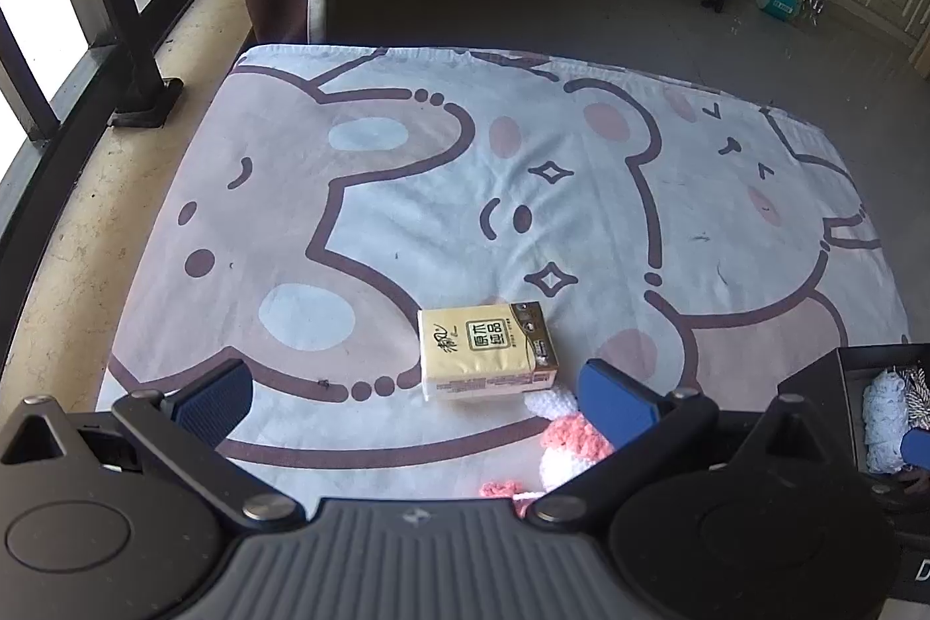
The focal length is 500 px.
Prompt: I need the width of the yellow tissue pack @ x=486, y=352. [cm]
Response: about 7.5 centimetres

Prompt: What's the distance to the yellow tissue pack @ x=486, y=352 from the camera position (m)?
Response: about 0.265 metres

